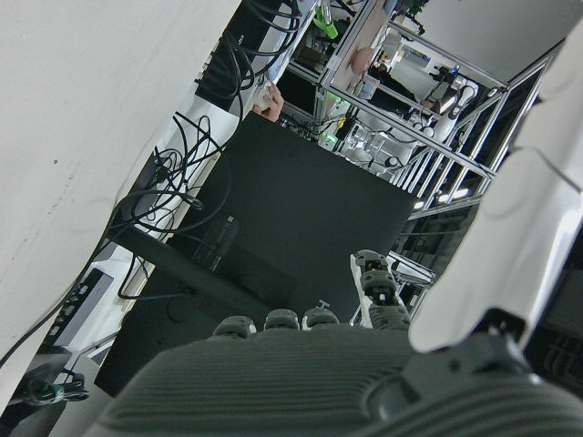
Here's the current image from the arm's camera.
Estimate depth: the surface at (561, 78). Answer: approx. 3.2 in
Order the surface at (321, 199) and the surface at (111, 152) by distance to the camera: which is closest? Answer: the surface at (111, 152)
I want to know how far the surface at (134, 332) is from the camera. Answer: approx. 27.3 in
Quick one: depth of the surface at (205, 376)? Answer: approx. 3.4 in
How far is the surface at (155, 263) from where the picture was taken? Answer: approx. 23.1 in
